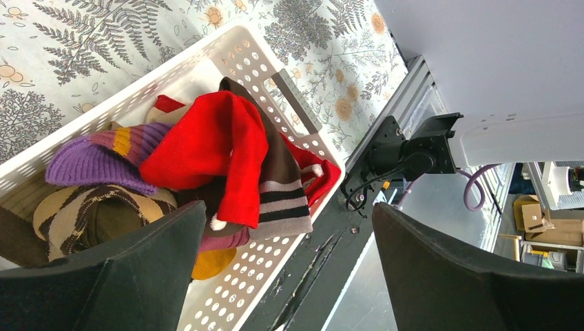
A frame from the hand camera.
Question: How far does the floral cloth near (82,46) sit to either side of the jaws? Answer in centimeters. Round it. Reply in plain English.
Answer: Should be 20 centimeters left.

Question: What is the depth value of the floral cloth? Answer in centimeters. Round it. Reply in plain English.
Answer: Close to 27 centimeters.

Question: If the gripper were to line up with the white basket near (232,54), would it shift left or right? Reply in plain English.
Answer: Confirmed: left.

